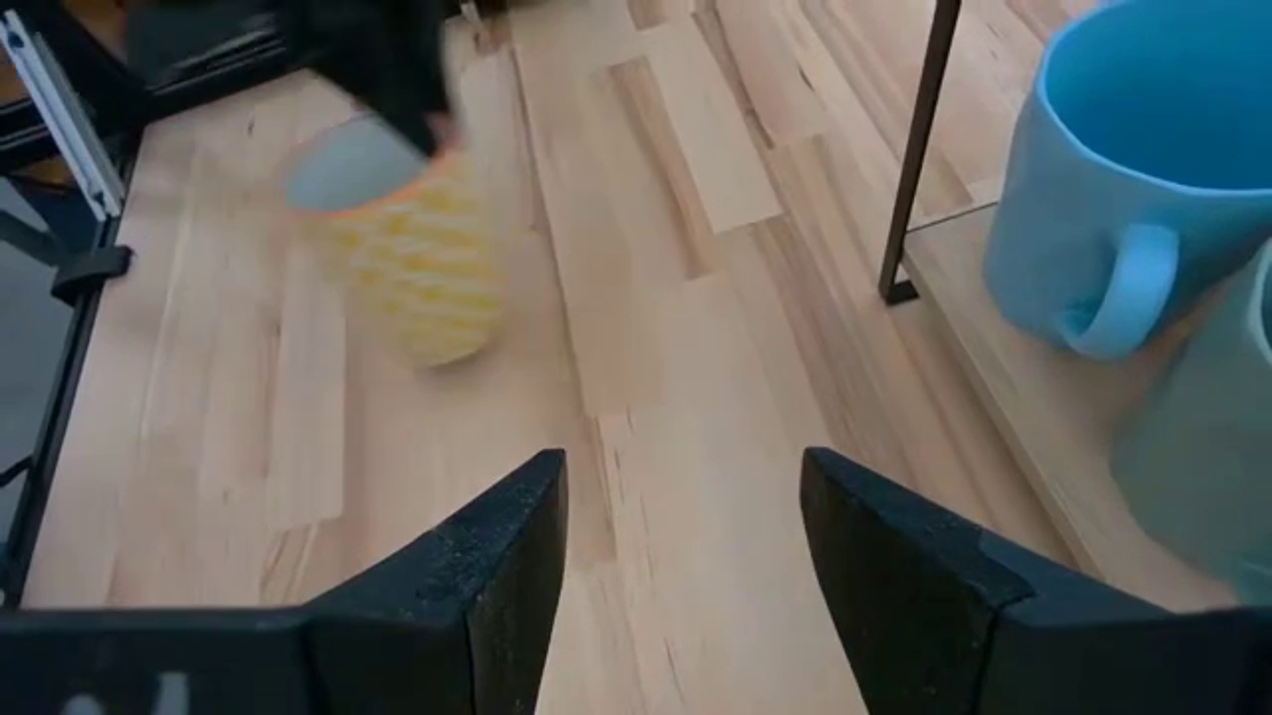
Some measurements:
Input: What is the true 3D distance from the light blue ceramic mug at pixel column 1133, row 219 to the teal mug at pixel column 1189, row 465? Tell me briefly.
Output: Roughly 7.2 cm in a straight line.
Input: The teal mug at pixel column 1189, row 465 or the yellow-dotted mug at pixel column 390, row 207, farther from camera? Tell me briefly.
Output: the yellow-dotted mug
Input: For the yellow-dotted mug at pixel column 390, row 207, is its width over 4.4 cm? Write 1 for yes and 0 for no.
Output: 1
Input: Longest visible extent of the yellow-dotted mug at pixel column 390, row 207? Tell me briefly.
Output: Best guess, 12.5 cm.
